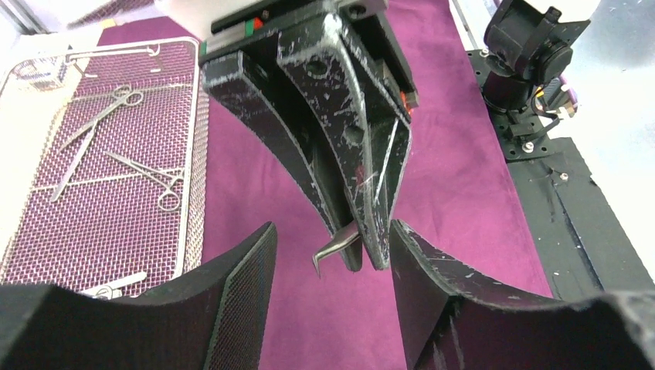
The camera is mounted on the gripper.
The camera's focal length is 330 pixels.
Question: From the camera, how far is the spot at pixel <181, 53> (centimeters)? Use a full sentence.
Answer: The estimated depth of the spot at pixel <181, 53> from the camera is 47.0 centimeters.

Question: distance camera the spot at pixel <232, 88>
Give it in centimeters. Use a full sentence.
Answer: In this image, the depth of the spot at pixel <232, 88> is roughly 12.6 centimeters.

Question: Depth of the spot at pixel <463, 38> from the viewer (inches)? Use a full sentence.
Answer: Looking through the camera, the spot at pixel <463, 38> is about 20.5 inches away.

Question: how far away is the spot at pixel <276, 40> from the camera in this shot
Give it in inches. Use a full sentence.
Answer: Relative to the camera, the spot at pixel <276, 40> sits at a depth of 4.7 inches.

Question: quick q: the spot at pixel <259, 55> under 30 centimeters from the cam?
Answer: Yep.

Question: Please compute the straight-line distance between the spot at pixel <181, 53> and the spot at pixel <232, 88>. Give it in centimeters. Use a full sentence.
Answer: The distance from the spot at pixel <181, 53> to the spot at pixel <232, 88> is 41.4 centimeters.

